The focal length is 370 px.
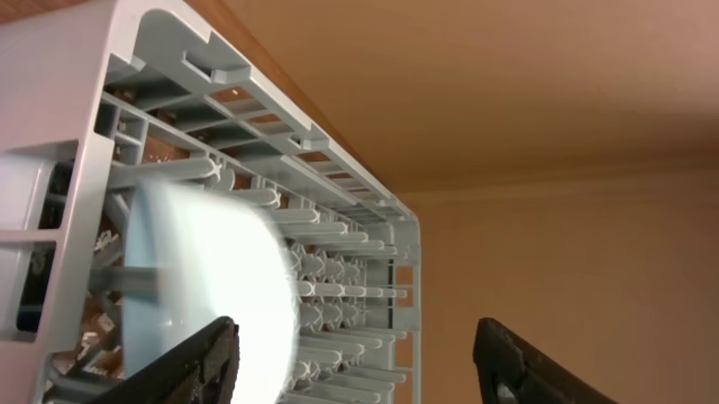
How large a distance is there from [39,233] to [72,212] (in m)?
0.02

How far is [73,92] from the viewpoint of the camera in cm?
12.5

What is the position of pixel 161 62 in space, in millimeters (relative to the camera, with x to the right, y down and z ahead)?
(-89, -63, 164)

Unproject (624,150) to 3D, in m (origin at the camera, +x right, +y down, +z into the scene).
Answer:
(0.379, -0.070, 0.510)

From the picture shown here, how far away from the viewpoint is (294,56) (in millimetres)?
398

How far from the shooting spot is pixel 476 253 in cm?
64.4

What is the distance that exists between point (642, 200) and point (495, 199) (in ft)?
0.70

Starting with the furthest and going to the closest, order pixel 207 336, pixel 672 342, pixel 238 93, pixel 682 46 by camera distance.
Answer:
pixel 672 342 > pixel 682 46 > pixel 238 93 > pixel 207 336

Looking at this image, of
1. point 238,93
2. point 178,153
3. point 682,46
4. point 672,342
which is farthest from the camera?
point 672,342

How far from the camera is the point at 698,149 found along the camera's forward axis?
19.35 inches

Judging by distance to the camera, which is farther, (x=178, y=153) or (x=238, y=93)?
(x=178, y=153)

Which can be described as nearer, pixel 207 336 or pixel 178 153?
pixel 207 336

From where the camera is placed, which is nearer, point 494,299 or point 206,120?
point 206,120

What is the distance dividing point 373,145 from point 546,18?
0.30 meters

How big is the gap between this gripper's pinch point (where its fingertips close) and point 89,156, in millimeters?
102

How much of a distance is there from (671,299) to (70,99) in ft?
2.32

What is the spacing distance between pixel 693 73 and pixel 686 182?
10.34 inches

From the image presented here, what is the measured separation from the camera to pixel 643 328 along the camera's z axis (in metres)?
0.53

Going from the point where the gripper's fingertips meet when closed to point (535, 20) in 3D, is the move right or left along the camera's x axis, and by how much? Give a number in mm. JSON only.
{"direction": "right", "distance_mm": 158}

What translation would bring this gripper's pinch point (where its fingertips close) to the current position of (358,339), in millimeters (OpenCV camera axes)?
(4, 143, 371)

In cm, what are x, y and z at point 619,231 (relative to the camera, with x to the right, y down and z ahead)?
(41.0, 4.9, 56.3)

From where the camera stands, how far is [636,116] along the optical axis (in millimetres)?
432

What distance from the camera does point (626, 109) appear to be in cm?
42.2

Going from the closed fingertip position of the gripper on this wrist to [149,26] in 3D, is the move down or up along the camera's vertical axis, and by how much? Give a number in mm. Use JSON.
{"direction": "up", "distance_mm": 105}

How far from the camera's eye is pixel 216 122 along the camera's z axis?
8.83 inches

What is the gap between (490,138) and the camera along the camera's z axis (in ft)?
1.68

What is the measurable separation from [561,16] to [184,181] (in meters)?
0.33
